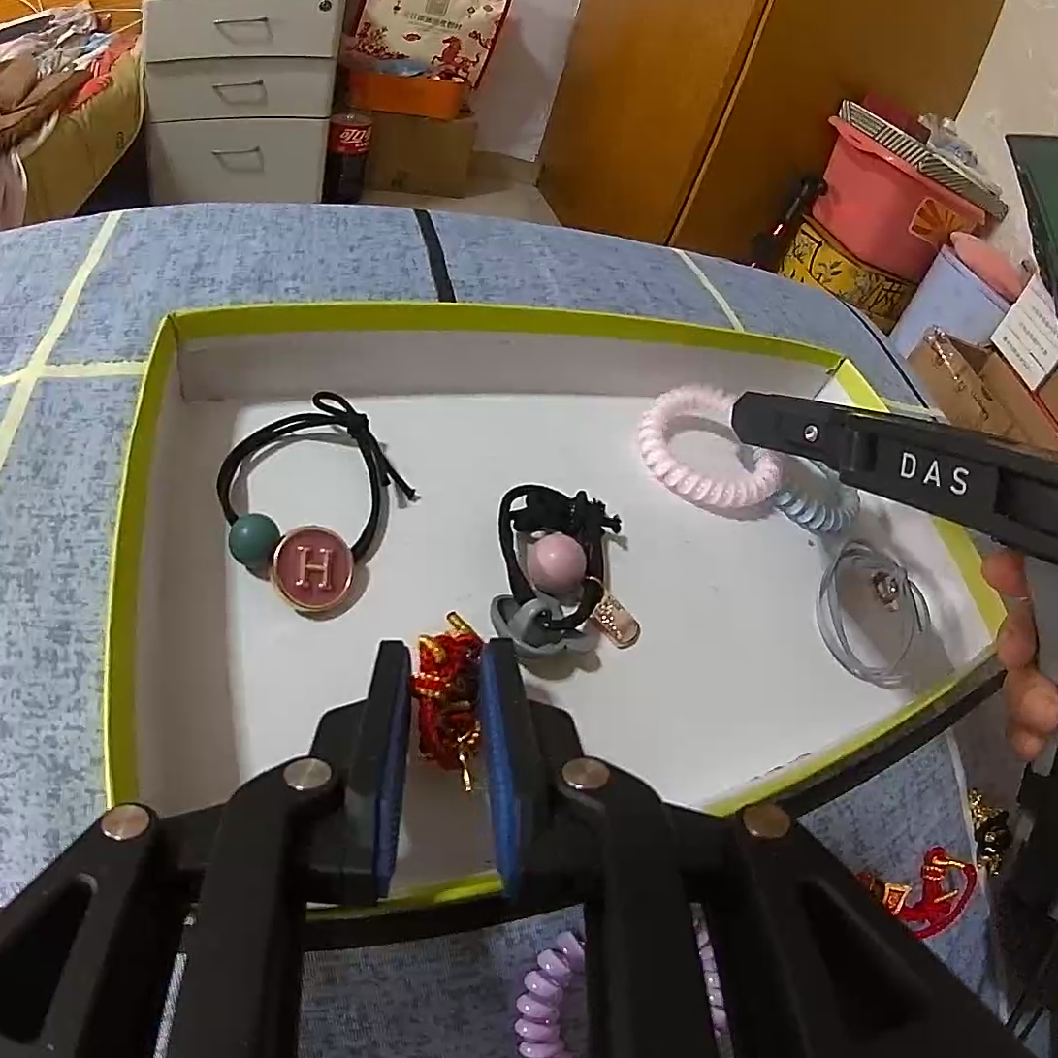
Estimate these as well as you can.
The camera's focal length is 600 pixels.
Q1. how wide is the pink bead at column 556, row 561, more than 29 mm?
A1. no

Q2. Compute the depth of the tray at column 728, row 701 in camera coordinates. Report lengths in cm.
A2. approximately 14.3 cm

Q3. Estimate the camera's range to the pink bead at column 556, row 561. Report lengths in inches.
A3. approximately 5.7 in

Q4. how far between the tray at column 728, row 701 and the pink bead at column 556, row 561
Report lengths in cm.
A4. approximately 6.4 cm

